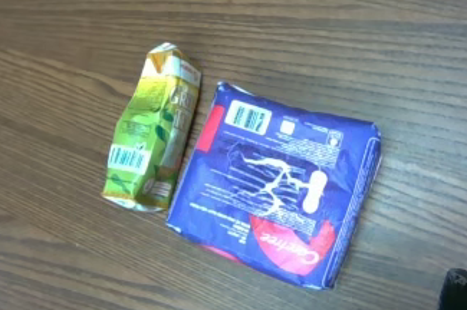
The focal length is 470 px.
Based on the photo, the length of the green packet at (x=151, y=129) is estimated at 13.9 centimeters.
Weighing the purple packet at (x=286, y=160) against the green packet at (x=151, y=129) for camera distance, the nearer is the purple packet.
The purple packet at (x=286, y=160) is roughly 12.5 centimeters across.
The breadth of the green packet at (x=151, y=129) is about 5.8 centimeters.
